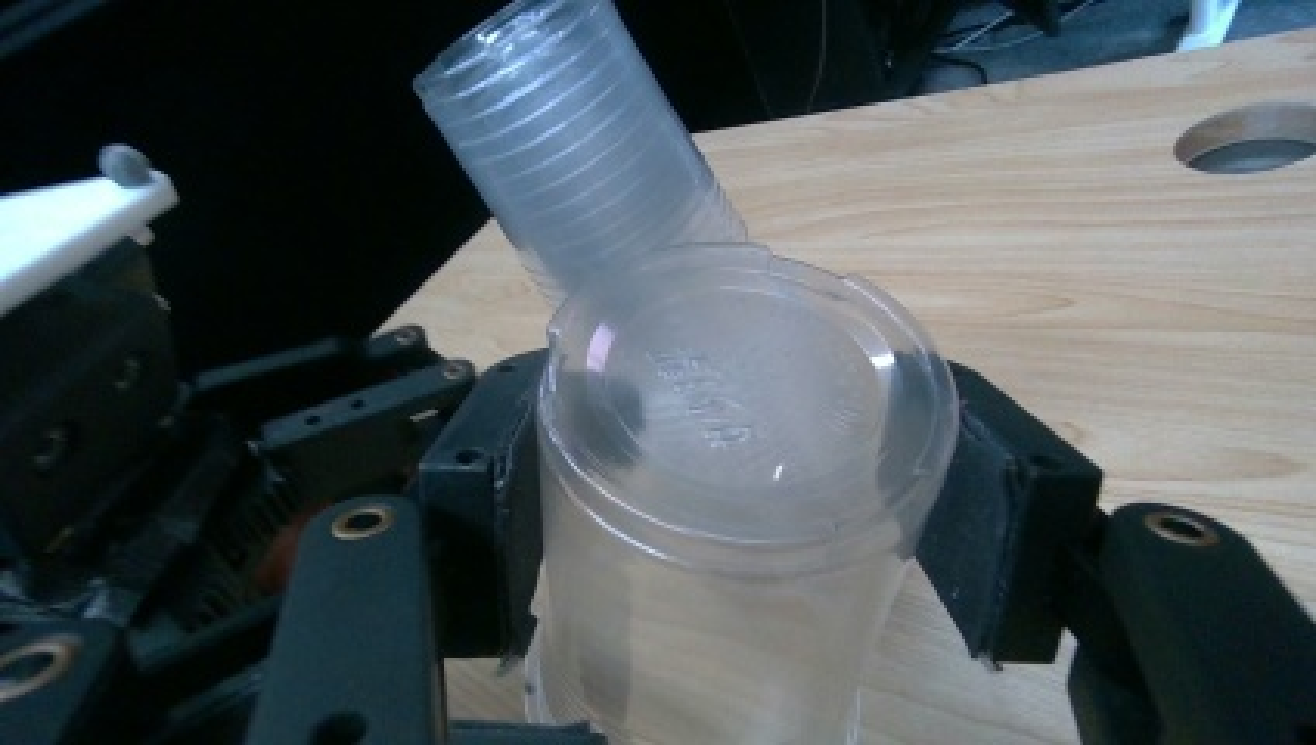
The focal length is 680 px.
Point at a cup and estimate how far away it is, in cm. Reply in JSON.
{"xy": [746, 389], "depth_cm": 9.0}
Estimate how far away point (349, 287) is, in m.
1.04
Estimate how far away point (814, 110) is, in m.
1.51
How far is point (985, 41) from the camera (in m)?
1.72
